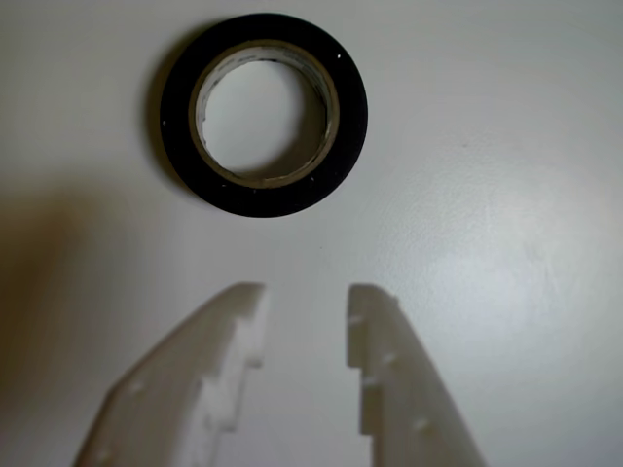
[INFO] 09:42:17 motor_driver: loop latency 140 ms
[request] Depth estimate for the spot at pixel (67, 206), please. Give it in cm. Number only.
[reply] 15
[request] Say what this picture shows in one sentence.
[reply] The picture shows an open gripper pointing towards a roll of black tape on a plain, light surface.
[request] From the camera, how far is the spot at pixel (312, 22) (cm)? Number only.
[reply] 16
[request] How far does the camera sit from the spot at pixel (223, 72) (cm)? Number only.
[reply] 16
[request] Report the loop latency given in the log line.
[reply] The loop latency is 140 ms.
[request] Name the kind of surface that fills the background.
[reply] A smooth, pale grey-white surface
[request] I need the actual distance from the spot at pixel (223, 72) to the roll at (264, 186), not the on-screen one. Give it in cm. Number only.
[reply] 8
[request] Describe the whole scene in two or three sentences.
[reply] A roll of black tape lies flat on a pale, smooth surface near the top of the view. Two light-coloured gripper fingers with stepped inner edges reach in from the bottom, with an open gap between them. The lighting is uneven, with a brownish shadow on the left and a soft glare on the right.
